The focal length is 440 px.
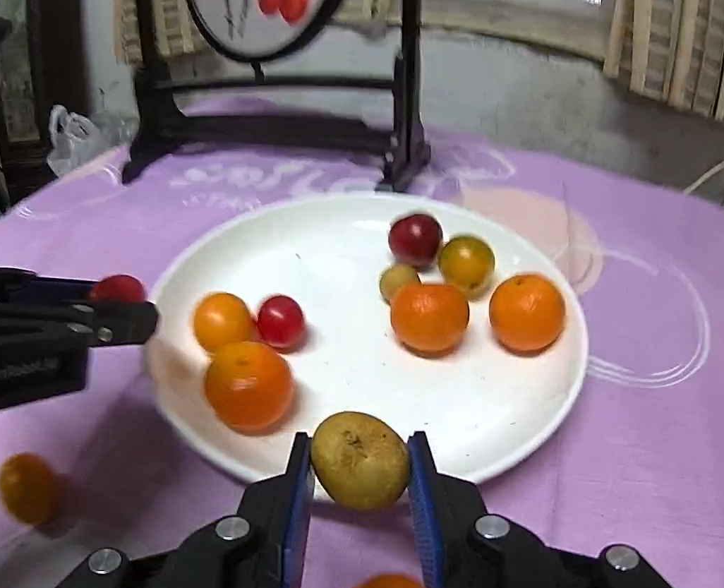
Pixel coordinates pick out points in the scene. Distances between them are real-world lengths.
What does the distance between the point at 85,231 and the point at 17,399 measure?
35.9cm

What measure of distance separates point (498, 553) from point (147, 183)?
0.514 meters

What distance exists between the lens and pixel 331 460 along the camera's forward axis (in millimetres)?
99

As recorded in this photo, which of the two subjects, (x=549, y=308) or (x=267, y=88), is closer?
(x=549, y=308)

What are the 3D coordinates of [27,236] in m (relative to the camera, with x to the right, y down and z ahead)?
(-0.365, -0.073, 0.371)

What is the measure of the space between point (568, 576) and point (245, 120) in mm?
518

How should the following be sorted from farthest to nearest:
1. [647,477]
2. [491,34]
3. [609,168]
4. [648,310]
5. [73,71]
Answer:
[73,71] > [609,168] > [491,34] > [648,310] > [647,477]

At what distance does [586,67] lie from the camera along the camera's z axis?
0.782 m

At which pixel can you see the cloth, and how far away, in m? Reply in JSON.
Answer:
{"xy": [688, 474], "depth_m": 0.168}

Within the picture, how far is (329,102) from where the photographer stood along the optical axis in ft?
3.515

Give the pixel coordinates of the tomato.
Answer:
(116, 288)

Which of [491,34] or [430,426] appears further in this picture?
[491,34]

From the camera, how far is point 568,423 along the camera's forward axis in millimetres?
205

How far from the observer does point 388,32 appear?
909 mm

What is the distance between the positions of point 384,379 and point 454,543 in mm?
164

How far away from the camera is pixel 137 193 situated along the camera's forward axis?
435 mm

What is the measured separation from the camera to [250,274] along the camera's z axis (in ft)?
1.003

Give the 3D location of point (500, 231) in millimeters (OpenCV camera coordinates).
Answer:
(101, -47, 305)

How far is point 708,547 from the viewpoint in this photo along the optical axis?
134 mm

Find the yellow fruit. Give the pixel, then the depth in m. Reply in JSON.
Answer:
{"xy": [359, 459], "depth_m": 0.097}
